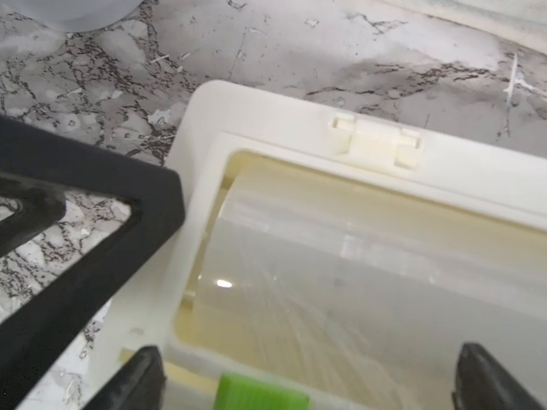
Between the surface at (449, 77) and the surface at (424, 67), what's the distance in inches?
Roughly 0.6 inches

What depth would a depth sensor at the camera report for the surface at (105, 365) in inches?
Roughly 4.8 inches

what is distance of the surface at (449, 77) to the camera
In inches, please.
Roughly 7.6 inches

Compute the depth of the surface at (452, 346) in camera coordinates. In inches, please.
Roughly 4.5 inches

